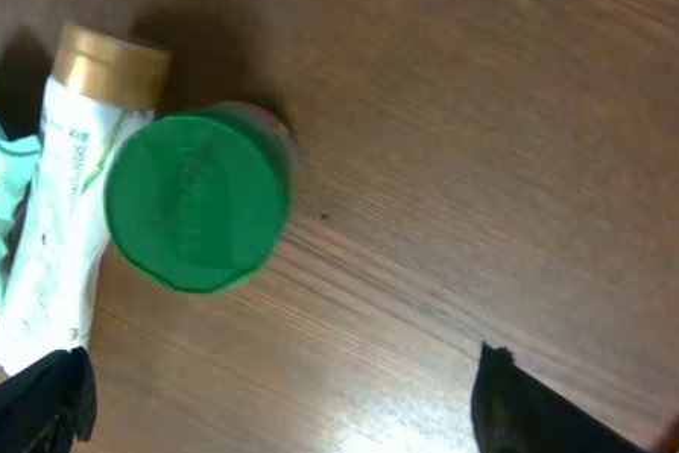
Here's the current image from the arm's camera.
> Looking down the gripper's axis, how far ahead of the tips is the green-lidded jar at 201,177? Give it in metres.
About 0.088 metres.
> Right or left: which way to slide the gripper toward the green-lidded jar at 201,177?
The green-lidded jar at 201,177? left.
